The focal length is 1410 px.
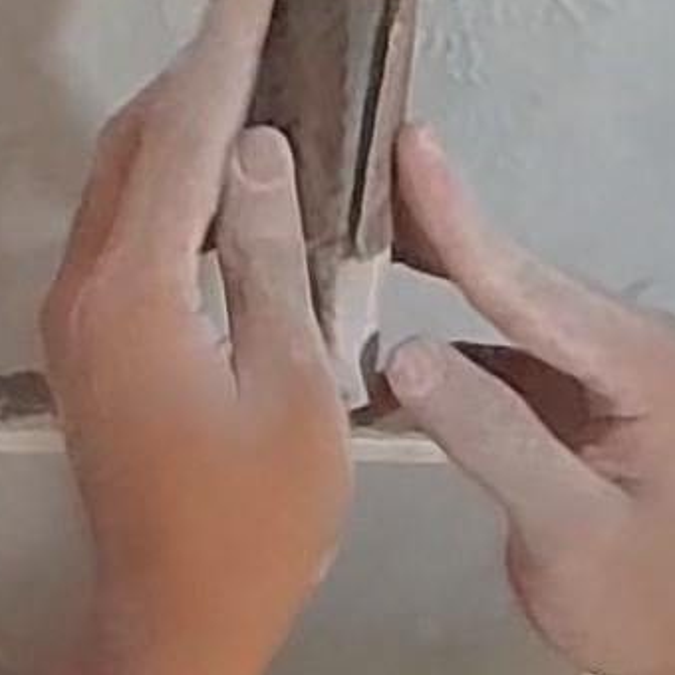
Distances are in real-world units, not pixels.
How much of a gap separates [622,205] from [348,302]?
294 mm

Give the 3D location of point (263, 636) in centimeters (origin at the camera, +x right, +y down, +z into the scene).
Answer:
(-1.8, 7.3, 33.6)

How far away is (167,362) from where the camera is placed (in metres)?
0.324

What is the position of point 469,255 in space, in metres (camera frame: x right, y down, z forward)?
(0.030, -0.018, 0.328)

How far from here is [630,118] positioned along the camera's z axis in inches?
21.85

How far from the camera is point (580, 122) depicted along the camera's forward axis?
55.7 centimetres

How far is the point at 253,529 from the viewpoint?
33.3cm

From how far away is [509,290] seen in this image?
33.0 centimetres

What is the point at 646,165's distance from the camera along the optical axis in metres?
0.584

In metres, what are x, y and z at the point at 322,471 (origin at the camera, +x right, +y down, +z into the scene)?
(-0.004, 0.033, 0.339)

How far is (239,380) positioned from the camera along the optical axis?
331mm

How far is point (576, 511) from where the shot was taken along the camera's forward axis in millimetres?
333

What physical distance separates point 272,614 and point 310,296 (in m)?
0.078

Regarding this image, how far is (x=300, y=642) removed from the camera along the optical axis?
6.075ft
